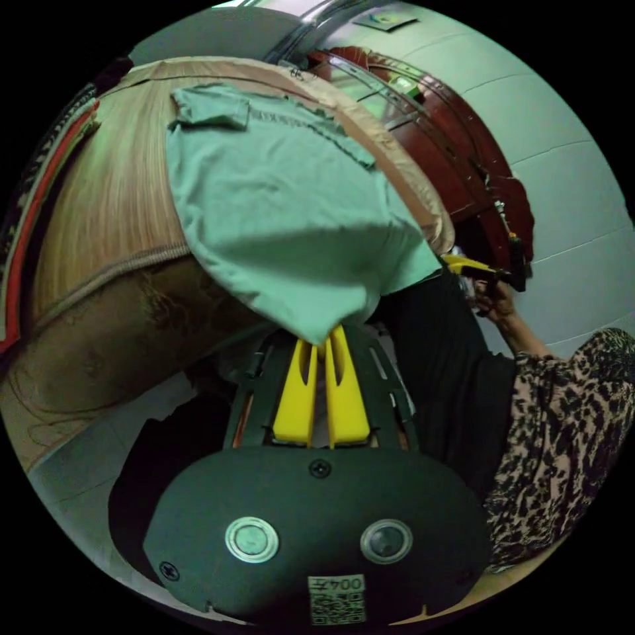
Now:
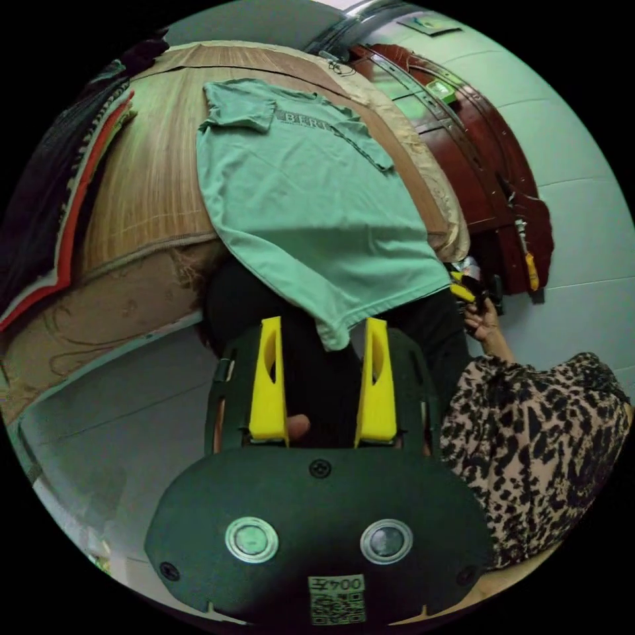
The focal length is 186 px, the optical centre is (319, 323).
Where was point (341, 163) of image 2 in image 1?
[327, 159]
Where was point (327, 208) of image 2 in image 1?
[325, 206]
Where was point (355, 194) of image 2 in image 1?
[348, 190]
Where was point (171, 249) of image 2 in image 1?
[138, 272]
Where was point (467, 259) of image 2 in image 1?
[455, 249]
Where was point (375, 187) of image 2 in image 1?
[364, 184]
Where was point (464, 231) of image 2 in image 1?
[447, 221]
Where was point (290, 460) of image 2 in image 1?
on the gripper
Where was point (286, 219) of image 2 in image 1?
[284, 219]
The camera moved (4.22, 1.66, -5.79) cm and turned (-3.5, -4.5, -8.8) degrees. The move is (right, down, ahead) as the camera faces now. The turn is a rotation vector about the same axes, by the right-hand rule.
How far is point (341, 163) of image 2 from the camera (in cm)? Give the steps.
Same point in image 1: (327, 159)
Lens distortion: too large to triangulate
Depth ≈ 33.6 cm
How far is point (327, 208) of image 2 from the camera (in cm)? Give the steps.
Same point in image 1: (325, 206)
Lens distortion: too large to triangulate
Depth ≈ 29.3 cm
